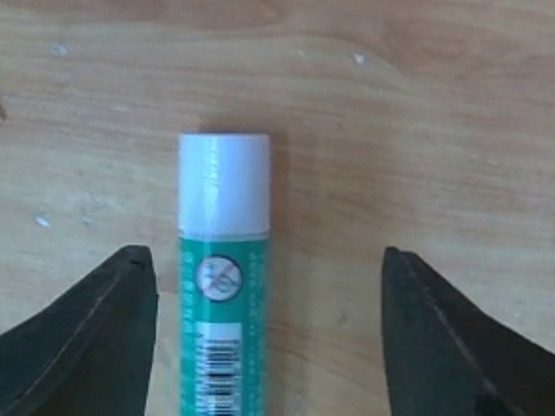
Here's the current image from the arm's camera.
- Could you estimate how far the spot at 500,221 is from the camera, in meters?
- roughly 0.185 meters
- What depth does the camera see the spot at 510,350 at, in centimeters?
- roughly 9.7 centimeters
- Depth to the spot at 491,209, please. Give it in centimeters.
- roughly 18.5 centimeters
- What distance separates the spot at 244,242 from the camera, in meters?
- roughly 0.170 meters
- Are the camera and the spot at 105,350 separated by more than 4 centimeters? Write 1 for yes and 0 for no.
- 1
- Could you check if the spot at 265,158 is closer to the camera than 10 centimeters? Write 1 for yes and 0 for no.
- 0
